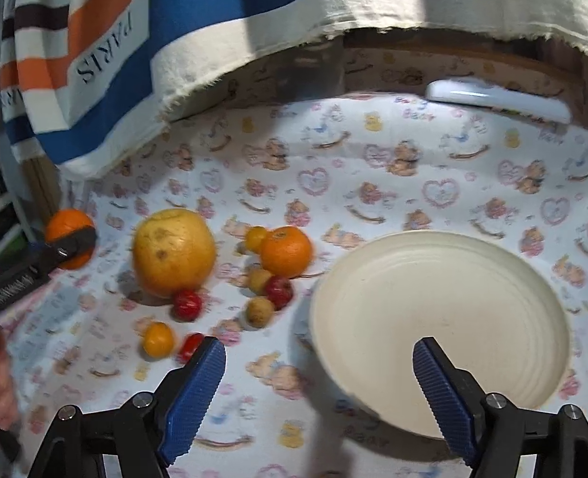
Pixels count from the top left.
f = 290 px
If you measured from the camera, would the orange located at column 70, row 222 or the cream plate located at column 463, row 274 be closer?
the orange
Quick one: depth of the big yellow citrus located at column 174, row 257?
~235 millimetres
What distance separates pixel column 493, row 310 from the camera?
~187 millimetres
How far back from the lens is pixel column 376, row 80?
~315 millimetres
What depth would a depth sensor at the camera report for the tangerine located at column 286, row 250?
~252 millimetres
